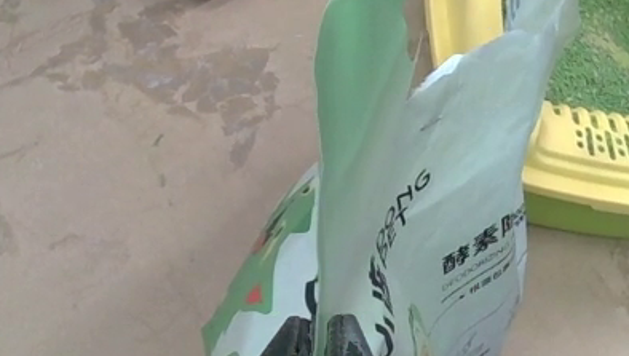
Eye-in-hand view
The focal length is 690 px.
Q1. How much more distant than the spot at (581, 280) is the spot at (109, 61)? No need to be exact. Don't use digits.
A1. seven centimetres

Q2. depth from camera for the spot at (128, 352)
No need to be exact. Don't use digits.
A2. forty centimetres

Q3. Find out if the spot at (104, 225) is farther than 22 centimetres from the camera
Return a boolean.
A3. true

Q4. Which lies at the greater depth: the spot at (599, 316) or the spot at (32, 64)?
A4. the spot at (32, 64)

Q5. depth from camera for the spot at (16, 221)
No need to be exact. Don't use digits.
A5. forty-four centimetres

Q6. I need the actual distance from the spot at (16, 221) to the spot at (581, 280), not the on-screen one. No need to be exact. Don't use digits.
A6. thirty-seven centimetres

